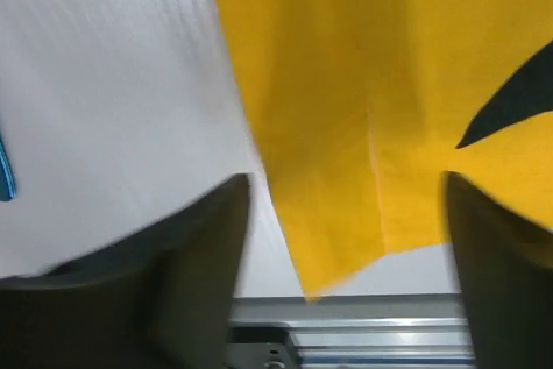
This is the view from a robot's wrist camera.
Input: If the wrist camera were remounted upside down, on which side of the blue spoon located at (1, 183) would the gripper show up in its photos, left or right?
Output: Left.
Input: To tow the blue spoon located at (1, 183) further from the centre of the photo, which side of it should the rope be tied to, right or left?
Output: Left.
